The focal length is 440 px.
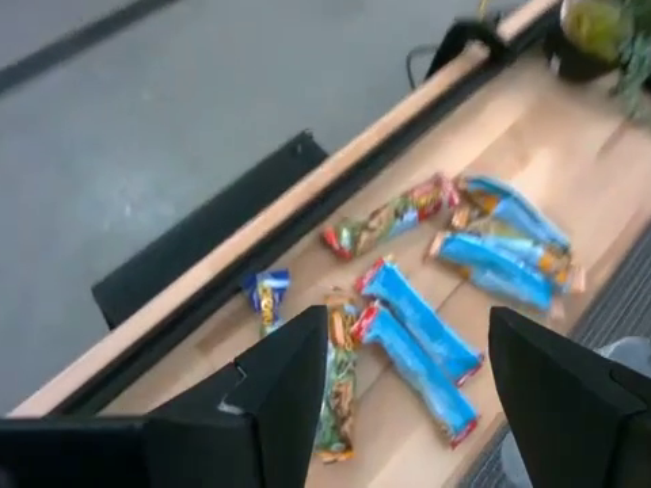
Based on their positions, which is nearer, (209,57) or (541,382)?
(541,382)

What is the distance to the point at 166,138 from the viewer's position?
1.35m

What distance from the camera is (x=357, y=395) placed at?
0.36m

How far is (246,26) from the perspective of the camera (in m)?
1.51

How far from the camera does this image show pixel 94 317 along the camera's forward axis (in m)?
1.17

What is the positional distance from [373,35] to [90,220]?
3.572 feet

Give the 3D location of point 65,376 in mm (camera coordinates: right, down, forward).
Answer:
(-191, 98, 342)

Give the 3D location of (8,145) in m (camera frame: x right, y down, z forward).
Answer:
(-0.886, -0.277, 1.321)

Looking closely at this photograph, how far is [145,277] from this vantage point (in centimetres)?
71.6

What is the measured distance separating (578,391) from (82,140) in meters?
1.51

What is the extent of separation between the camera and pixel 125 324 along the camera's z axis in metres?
0.36

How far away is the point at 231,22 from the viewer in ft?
4.98

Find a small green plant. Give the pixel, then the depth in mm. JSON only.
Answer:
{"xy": [609, 27], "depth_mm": 422}

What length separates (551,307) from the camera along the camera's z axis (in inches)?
14.80

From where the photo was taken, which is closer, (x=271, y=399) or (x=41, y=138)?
(x=271, y=399)

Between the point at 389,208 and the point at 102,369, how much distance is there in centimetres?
26.0

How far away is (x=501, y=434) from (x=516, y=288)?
0.13 metres

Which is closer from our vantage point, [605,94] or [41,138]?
[605,94]
